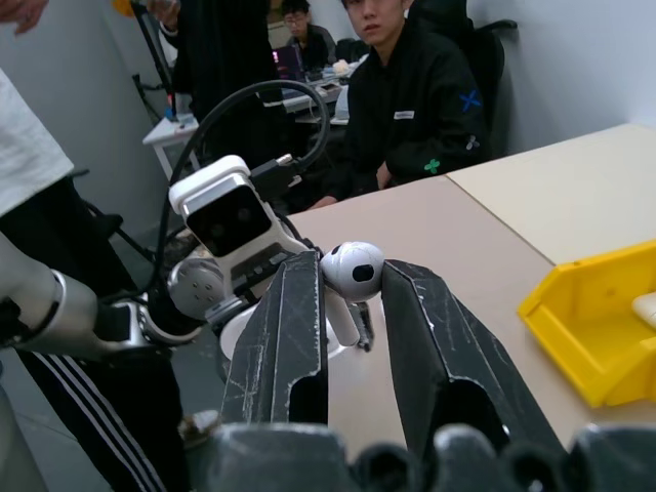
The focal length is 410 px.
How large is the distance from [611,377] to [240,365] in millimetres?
338

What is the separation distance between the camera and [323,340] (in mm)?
65

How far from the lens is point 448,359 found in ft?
0.205

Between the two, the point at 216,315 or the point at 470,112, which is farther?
the point at 470,112

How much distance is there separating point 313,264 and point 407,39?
1.158 m

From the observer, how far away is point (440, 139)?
3.349 ft

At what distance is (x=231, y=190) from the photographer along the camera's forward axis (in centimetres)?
21.2

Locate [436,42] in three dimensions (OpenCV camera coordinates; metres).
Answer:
(0.293, -0.523, 1.035)

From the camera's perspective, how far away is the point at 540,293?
381 mm

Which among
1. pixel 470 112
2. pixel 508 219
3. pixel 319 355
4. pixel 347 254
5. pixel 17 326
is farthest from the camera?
pixel 470 112

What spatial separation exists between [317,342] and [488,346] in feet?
0.092

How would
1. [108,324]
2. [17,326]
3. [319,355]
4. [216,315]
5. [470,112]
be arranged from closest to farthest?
[319,355]
[216,315]
[17,326]
[108,324]
[470,112]

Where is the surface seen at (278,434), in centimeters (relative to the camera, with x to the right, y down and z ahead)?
(-0.5, 2.0, 4.3)

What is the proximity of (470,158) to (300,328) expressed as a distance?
1.026 m

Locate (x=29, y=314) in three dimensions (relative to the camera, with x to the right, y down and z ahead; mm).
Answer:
(-217, 52, 295)

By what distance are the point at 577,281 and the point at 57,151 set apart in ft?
3.014

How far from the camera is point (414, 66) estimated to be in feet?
3.495

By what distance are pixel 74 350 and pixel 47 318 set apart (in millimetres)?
47

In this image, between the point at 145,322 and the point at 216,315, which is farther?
the point at 145,322

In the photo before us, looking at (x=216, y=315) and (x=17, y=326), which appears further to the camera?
(x=17, y=326)

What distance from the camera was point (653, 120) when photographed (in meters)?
0.760

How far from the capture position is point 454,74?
100.1 cm

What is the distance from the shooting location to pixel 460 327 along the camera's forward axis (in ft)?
0.224
